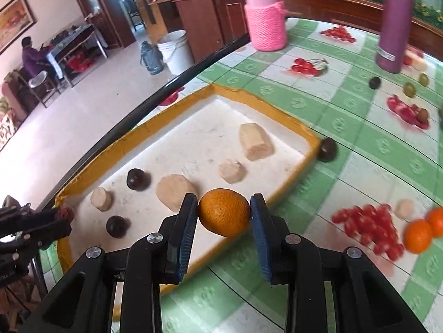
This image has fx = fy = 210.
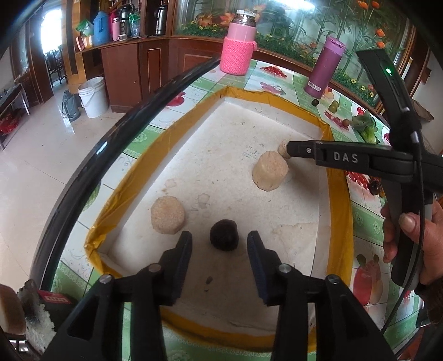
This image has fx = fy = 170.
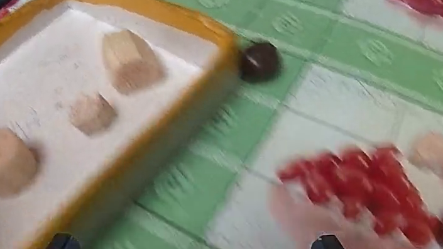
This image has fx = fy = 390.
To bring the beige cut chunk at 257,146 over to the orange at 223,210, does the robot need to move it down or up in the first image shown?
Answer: Down.
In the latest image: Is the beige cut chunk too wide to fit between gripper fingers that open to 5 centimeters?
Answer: No.
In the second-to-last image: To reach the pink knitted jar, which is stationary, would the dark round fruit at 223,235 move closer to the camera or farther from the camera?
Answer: Farther.
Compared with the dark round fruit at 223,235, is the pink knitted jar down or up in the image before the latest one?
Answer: Up.
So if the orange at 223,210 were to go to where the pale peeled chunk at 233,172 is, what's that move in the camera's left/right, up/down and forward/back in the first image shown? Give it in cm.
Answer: Right 1.1 centimeters; up 0.7 centimeters; forward 10.5 centimeters.
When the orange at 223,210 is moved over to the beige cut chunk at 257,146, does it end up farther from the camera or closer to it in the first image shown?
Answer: Farther.
